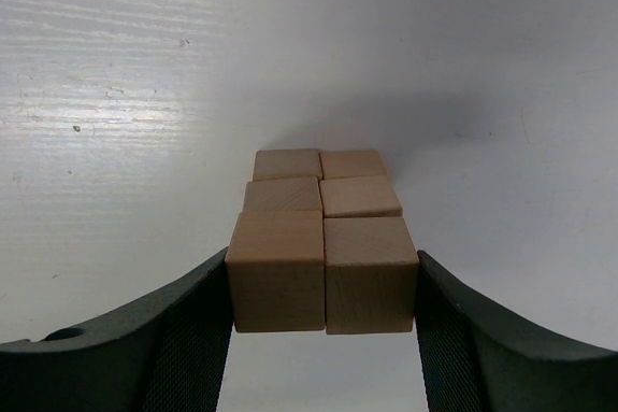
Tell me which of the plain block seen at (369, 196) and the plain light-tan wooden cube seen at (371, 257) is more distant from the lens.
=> The more distant is the plain block.
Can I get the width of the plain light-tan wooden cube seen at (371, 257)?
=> About 2.8 centimeters, judging by the image.
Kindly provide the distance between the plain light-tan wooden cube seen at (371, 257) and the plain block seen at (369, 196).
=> 4.0 centimeters
